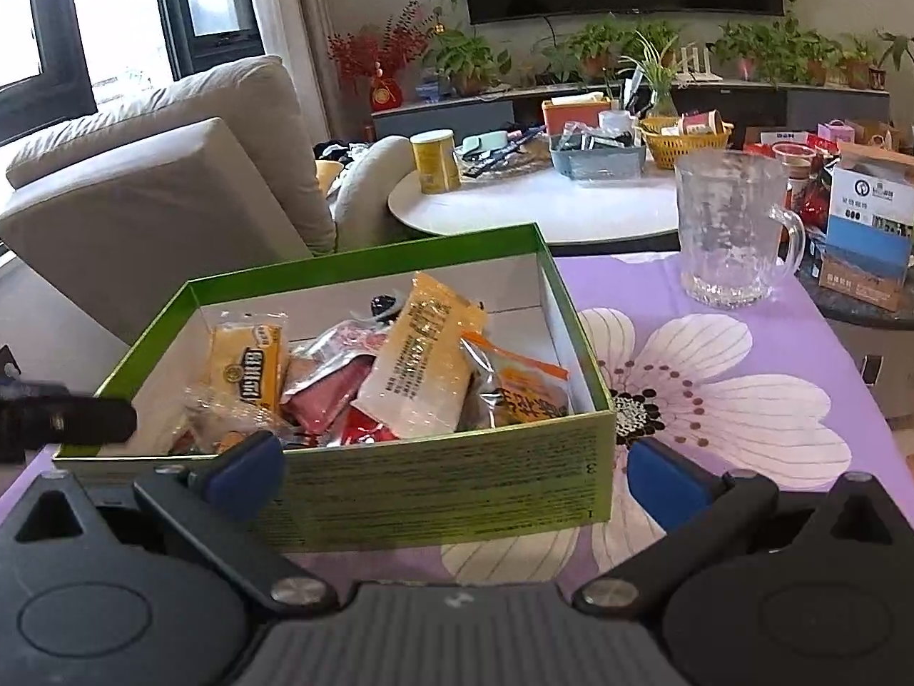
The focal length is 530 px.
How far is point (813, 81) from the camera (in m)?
1.906
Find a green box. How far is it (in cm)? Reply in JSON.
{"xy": [539, 476], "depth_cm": 20.0}
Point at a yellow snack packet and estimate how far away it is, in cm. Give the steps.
Pixel: (415, 385)
Edges: (385, 342), (468, 383)
Span in pixels = sqrt((468 - 385)^2 + (383 - 342)^2) = 93 px
Physical span ≈ 4.5 cm
Distance = focal length * physical span / span in pixels = 530 * 4.5 / 93 = 25.6 cm
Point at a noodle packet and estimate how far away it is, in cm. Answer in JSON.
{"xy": [514, 389], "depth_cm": 24.7}
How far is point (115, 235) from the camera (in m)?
0.669
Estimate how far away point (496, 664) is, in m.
0.041
